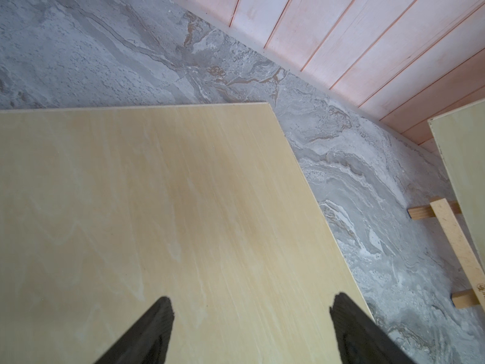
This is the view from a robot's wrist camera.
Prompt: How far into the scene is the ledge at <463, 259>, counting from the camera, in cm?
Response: About 30.7 cm

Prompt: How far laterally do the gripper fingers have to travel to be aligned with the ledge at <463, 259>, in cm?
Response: Right: 31.5 cm

